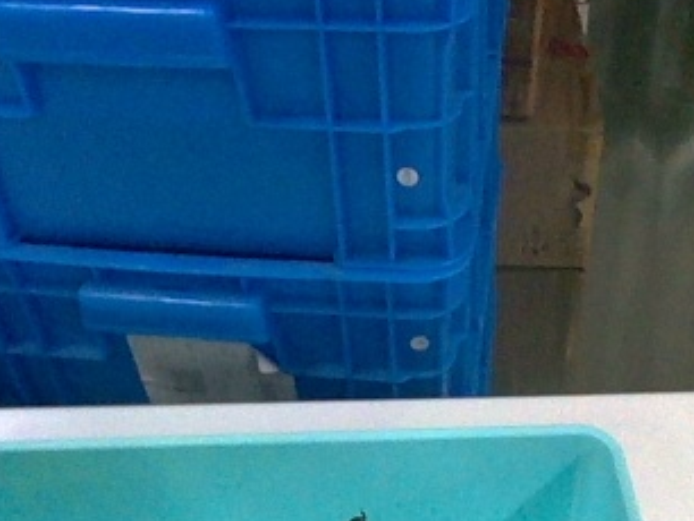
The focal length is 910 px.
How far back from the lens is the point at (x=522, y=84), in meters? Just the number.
0.873

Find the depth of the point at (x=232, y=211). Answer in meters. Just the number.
0.483

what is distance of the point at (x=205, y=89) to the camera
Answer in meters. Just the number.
0.441

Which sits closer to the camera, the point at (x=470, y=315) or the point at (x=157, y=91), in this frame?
point at (x=157, y=91)

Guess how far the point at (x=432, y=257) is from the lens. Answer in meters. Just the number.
0.478

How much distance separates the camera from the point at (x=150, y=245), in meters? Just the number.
0.506

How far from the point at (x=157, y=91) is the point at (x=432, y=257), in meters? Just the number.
0.156

